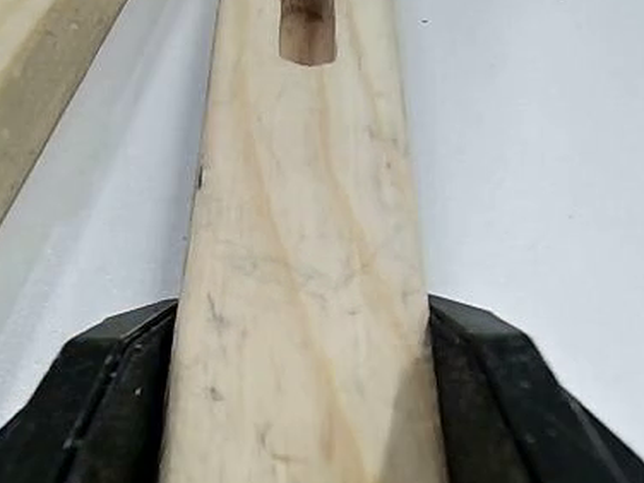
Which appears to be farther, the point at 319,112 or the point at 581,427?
the point at 319,112

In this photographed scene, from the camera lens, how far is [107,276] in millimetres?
96

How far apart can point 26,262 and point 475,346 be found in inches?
3.19

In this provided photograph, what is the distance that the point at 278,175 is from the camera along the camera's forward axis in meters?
0.091

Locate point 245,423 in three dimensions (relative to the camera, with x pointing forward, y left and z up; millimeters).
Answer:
(67, 10, -24)

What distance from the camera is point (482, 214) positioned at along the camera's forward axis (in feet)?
0.369

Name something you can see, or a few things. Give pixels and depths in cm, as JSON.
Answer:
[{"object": "outermost leg", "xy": [300, 353], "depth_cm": 7.5}]

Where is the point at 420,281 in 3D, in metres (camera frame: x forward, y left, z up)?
(0.082, -0.016, -0.006)

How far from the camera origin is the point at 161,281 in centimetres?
9.7

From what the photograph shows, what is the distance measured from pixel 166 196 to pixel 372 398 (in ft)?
0.202

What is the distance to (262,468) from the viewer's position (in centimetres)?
6.4

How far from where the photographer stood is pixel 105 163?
109mm

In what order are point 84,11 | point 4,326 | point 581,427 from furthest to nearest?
point 84,11 → point 4,326 → point 581,427

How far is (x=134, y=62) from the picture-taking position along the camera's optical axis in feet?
0.412

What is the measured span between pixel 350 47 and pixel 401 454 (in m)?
0.079

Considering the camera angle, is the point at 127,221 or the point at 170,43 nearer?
the point at 127,221

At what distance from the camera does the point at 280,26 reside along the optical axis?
0.113 meters

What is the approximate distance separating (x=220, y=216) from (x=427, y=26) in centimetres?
8.8
